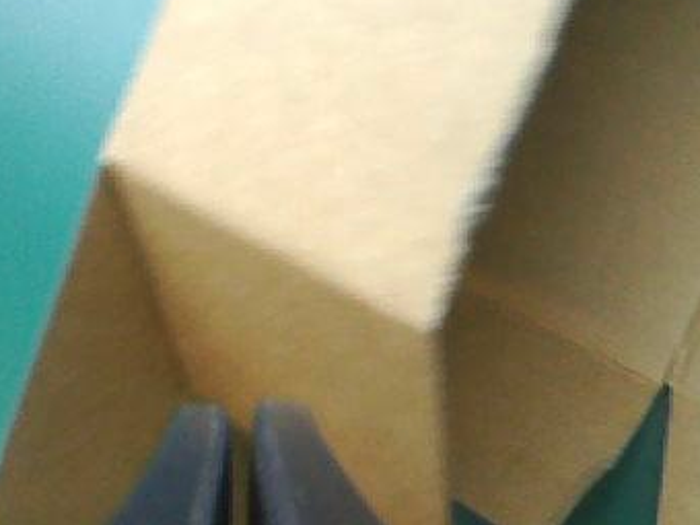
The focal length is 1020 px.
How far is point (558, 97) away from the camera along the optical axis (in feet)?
1.289

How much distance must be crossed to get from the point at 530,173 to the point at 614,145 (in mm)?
31

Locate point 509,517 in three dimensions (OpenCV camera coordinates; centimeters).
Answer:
(5.5, 9.0, 37.3)

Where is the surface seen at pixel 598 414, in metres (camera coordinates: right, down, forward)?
(0.085, 0.052, 0.369)

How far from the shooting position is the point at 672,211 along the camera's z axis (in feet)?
1.219

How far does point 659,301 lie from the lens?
14.50 inches

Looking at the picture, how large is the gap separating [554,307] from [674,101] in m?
0.084

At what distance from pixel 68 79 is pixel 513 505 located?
0.287 meters

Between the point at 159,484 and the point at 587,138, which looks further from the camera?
the point at 587,138

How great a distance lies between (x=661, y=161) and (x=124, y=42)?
0.822 ft

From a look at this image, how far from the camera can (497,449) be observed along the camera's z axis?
14.94 inches

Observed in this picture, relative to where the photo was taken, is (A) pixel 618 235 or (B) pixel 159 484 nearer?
(B) pixel 159 484

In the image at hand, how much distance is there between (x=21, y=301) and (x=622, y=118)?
0.921ft

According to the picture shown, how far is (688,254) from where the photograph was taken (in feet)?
1.206

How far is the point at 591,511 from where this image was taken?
1.198ft

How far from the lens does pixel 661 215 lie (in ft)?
1.222

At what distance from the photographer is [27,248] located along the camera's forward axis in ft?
1.573

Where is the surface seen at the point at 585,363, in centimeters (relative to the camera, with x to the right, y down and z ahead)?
(8.2, 3.5, 37.4)

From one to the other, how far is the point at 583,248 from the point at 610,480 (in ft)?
0.266

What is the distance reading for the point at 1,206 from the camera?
491mm
